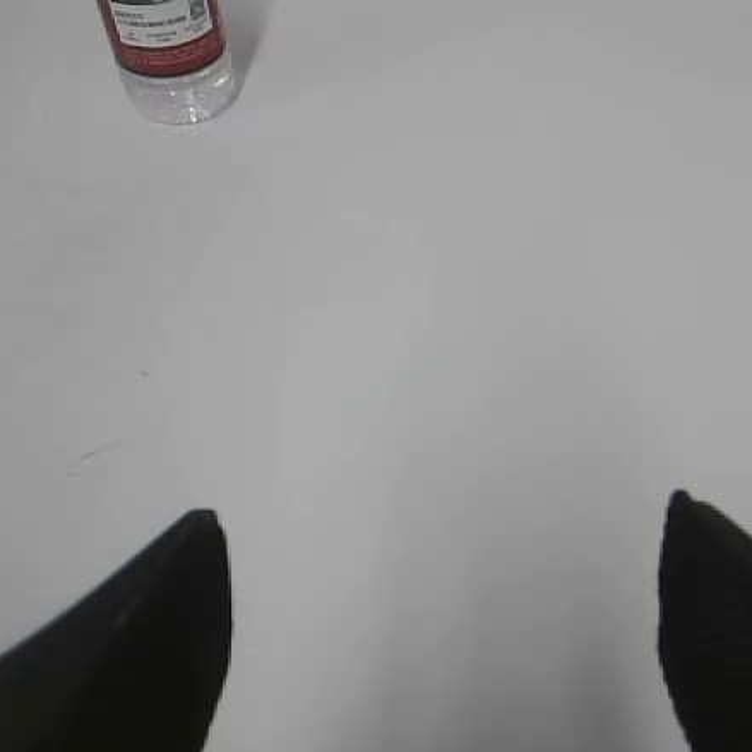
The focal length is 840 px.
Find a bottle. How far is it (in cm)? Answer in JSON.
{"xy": [170, 50], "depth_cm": 45.5}
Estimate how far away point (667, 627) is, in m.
0.12
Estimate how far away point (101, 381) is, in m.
0.39
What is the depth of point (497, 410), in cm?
39.3
